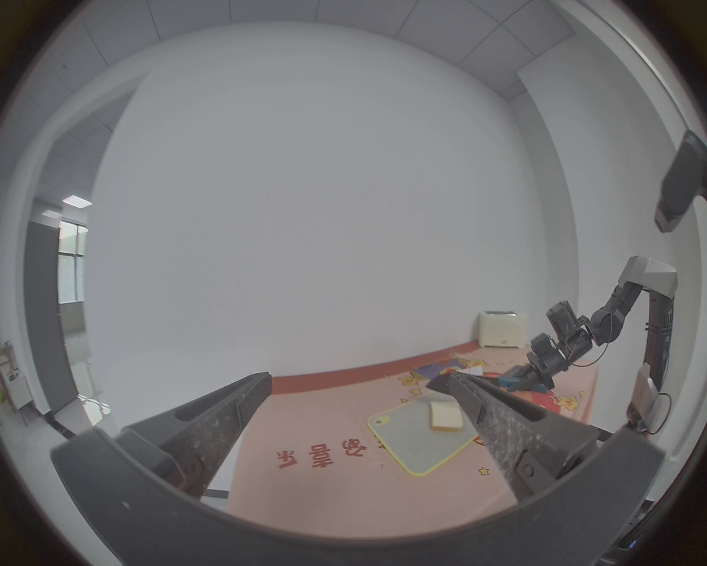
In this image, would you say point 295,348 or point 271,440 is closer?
point 271,440

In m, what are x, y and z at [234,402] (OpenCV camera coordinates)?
(-0.050, 0.050, 0.063)

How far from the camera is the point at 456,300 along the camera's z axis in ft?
2.482

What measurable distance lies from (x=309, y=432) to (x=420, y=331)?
0.523 metres

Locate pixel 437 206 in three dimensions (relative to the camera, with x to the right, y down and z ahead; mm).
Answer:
(337, -306, 714)

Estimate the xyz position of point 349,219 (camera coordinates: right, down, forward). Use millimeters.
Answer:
(-14, -197, 590)

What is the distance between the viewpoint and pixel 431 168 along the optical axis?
0.704 m

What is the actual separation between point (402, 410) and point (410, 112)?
3.578 ft

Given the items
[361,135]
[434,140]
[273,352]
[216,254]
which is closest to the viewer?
[216,254]

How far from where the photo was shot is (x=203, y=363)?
1.564ft

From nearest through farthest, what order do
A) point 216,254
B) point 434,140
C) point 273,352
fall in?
point 216,254 < point 273,352 < point 434,140

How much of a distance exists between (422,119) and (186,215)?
3.300 ft

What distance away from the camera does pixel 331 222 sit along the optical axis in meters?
0.569

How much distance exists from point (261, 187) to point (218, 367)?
562 millimetres

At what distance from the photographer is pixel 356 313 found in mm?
614

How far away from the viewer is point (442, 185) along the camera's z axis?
28.48 inches

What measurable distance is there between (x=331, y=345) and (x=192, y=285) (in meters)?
0.460

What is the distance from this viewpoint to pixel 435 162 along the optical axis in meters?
0.712

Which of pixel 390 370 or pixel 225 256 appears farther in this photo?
pixel 390 370

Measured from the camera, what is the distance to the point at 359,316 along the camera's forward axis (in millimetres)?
617

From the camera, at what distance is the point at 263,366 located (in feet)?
1.735

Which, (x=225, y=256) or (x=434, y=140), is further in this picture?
(x=434, y=140)

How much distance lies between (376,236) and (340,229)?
0.404 feet
